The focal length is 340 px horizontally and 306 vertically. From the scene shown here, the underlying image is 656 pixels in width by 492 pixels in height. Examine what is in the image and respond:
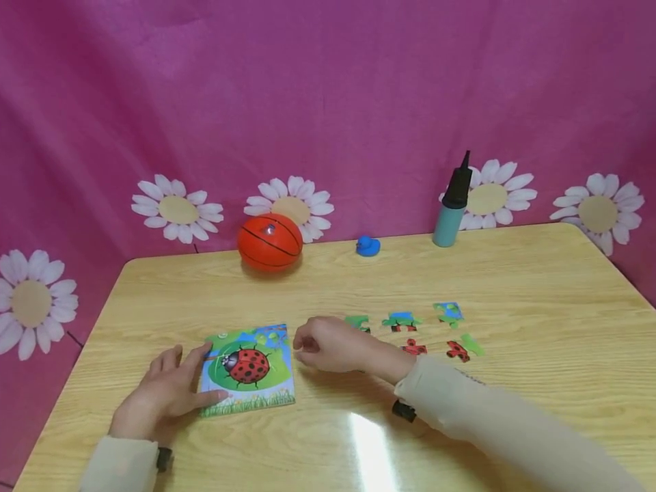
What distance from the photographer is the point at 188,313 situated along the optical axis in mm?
639

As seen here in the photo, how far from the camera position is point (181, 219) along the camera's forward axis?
692mm

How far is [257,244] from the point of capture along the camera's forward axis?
0.65 metres

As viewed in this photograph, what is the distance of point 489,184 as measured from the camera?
69.7 cm

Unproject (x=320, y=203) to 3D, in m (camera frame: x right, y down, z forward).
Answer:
(-0.016, -0.094, 0.689)

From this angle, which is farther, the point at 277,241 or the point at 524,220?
the point at 524,220

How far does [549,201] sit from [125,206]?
2.792ft

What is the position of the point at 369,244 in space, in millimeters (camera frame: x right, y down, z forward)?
(85, -3, 719)

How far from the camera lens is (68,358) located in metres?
0.56

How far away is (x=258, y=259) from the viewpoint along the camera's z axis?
2.185ft

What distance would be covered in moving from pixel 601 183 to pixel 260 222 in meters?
0.64

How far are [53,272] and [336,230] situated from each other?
1.723 feet

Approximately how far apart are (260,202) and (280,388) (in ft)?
1.27

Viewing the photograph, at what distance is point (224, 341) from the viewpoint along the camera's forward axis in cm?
59.2

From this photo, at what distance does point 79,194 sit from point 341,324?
526 millimetres

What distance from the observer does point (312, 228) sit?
0.74 meters

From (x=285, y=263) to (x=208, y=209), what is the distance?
0.20m

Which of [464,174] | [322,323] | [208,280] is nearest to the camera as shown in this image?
[322,323]

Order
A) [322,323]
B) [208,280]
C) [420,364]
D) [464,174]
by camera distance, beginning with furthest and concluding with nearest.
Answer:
1. [208,280]
2. [464,174]
3. [322,323]
4. [420,364]

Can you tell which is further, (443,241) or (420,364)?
(443,241)

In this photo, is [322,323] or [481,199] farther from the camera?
[481,199]

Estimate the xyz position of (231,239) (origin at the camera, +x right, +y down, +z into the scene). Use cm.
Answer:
(-21.6, -1.5, 75.0)

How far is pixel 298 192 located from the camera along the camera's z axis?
677 mm
